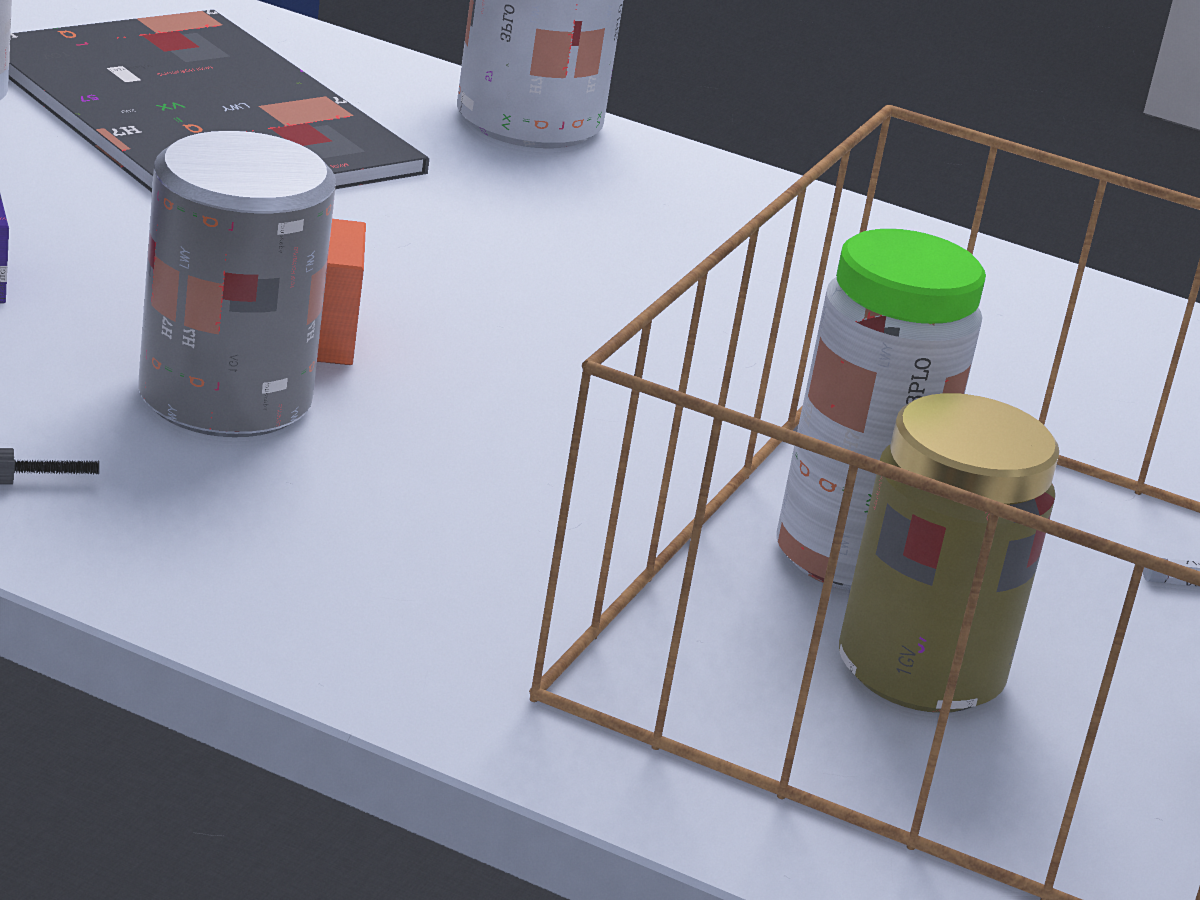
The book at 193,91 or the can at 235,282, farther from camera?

The book.

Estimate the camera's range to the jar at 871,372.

About 1.05 m.

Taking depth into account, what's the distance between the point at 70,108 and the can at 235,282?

About 0.33 m.

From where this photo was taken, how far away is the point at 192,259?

About 1.09 m.

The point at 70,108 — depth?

About 1.38 m.

